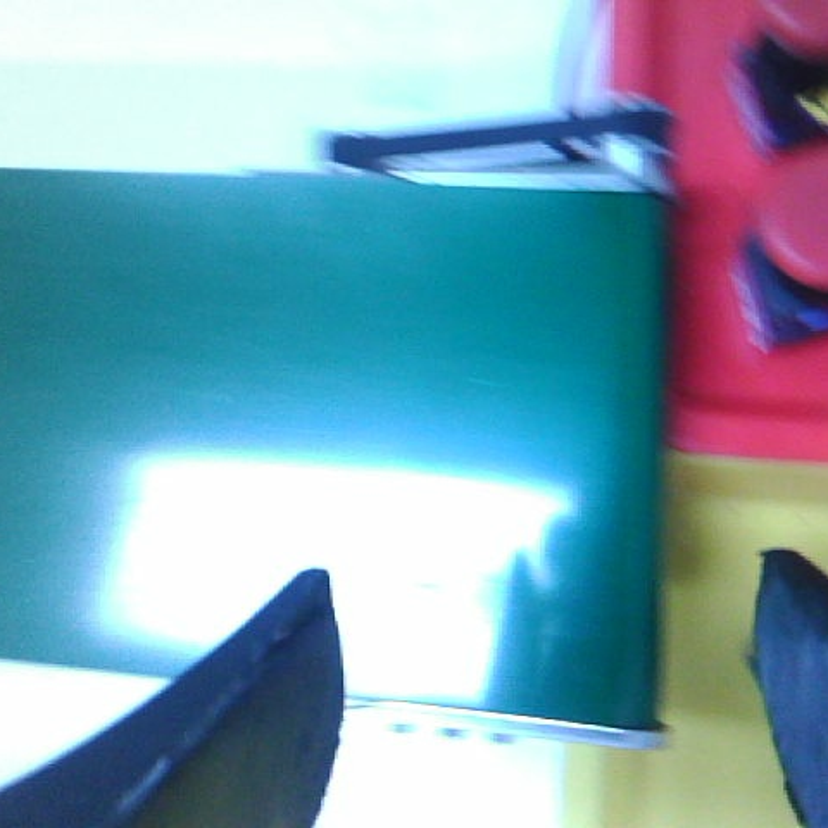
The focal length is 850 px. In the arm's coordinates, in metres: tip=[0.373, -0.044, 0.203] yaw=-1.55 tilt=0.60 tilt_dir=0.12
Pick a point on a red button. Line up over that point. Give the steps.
Red button: at (827, 223)
Spot straight below the gripper: (589, 612)
Gap right in the picture ≈ 0.069 m
Gap up in the picture ≈ 0.104 m
Picture right, in the arm's axes = (cos(yaw), sin(yaw)) = (cos(-1.55), sin(-1.55)) = (0.021, -1.000)
Picture up, in the arm's axes = (-sin(yaw), cos(yaw)) = (1.000, 0.021)
Move = gap right × picture right + gap up × picture up = 0.069 × (0.021, -1.000) + 0.104 × (1.000, 0.021) = (0.105, -0.067) m
New position = tip + move = (0.373, -0.044) + (0.105, -0.067) = (0.478, -0.111) m
Distance to move = √(0.105² + (-0.067)²) = 0.125 m
Already lined up (within 0.02 m)? 0.125 ≥ 0.02, so no
